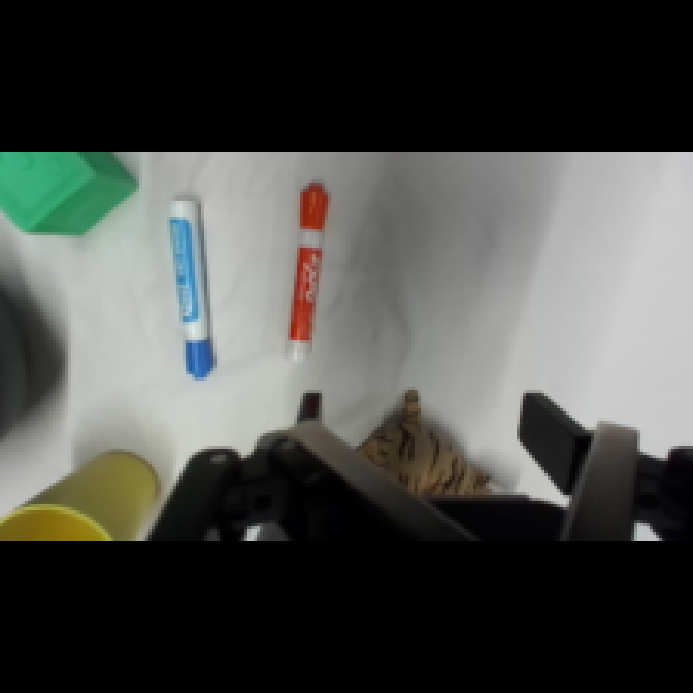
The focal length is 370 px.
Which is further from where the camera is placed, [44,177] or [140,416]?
[140,416]

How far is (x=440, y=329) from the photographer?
0.287m

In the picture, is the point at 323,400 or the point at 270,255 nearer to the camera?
the point at 270,255

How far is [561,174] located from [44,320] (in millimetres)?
383

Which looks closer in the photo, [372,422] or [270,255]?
[270,255]

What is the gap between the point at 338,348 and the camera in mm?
286

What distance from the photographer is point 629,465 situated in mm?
91

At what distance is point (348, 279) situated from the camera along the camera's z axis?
10.81 inches

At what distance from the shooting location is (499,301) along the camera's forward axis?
0.932ft

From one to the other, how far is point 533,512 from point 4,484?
384mm

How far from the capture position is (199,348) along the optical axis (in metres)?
0.266

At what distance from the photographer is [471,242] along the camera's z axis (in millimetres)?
273

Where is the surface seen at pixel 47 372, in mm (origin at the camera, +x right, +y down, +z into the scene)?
(-222, 16, 277)

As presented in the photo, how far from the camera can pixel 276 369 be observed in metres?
0.286

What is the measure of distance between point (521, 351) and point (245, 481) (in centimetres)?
25.6

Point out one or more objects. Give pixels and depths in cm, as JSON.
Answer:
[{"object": "red pen", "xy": [307, 270], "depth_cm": 25.4}, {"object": "striped toy", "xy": [422, 456], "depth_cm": 28.3}, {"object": "yellow cup", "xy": [85, 502], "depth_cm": 23.5}]

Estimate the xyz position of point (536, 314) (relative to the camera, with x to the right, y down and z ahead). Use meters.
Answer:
(0.145, -0.029, 0.288)

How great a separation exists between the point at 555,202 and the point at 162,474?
36.5 centimetres
